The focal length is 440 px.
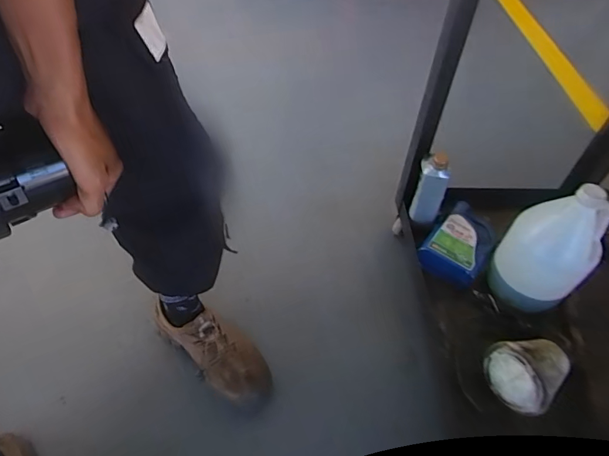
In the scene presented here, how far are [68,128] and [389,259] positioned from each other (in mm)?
835

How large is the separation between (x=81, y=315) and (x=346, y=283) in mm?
589

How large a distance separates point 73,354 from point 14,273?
19.8 centimetres

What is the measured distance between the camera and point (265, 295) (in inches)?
39.16

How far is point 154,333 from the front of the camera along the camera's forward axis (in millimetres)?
910

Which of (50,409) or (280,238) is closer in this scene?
(50,409)

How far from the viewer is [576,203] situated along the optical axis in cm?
77.3

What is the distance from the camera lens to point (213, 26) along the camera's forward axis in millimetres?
2485

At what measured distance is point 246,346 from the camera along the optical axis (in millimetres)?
874

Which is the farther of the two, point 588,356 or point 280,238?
point 280,238

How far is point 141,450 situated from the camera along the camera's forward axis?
816 millimetres

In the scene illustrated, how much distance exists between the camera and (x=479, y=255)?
3.346 ft

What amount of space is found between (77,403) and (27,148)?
0.629 meters

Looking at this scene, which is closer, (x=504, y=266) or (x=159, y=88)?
(x=159, y=88)

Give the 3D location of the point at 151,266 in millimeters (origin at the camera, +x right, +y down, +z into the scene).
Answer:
(-211, 54, 601)

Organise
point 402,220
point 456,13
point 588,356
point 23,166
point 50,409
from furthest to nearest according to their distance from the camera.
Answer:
point 402,220
point 588,356
point 50,409
point 456,13
point 23,166

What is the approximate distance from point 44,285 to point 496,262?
0.935 m

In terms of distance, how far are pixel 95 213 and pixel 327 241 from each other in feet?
2.619

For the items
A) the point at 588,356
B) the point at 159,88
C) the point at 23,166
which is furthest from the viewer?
the point at 588,356

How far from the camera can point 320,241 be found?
1170 millimetres

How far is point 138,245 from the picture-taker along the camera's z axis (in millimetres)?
587

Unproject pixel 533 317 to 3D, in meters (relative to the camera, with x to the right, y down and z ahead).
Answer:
(0.490, 0.193, 0.935)

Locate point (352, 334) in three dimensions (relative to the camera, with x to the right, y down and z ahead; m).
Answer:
(0.106, 0.234, 0.954)
